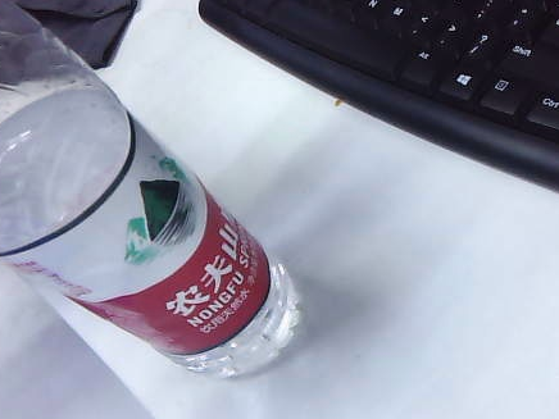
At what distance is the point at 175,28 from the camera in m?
0.423

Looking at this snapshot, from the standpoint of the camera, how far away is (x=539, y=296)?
0.225m

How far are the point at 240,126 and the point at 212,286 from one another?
15.6cm

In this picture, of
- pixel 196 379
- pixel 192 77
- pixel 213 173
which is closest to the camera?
pixel 196 379

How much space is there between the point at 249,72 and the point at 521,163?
0.185 m

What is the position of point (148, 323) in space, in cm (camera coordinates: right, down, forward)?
(-4.4, 3.8, 20.0)

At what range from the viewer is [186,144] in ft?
1.149

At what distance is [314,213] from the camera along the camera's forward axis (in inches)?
11.31

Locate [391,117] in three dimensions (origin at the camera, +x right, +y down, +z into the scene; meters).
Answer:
(0.055, -0.046, 0.286)

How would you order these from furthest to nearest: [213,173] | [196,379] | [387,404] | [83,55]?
[83,55], [213,173], [196,379], [387,404]

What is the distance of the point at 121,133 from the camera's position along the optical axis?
165 mm

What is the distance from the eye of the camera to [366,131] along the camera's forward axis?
0.302 meters

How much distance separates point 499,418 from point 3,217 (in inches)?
6.90

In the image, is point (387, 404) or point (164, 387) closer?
point (387, 404)

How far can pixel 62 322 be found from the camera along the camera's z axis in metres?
0.330

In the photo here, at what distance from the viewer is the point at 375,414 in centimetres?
22.9

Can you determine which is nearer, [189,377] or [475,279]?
[475,279]

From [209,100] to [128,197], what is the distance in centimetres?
20.7

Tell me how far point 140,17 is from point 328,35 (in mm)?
191

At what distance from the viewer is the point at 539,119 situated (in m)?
0.230

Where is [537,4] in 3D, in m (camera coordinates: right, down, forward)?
(0.115, -0.092, 0.254)

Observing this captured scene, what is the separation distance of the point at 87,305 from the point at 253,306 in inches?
2.32

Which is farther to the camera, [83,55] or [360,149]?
[83,55]
